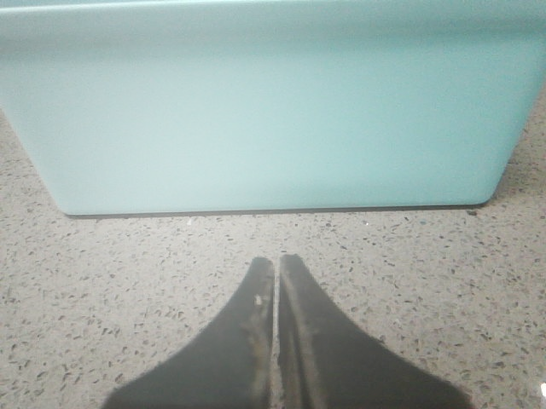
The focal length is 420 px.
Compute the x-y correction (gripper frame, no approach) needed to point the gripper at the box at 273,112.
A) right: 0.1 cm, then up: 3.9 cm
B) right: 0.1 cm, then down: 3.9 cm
A
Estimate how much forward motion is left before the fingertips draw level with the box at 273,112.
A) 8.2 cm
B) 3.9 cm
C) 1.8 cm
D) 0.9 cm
A
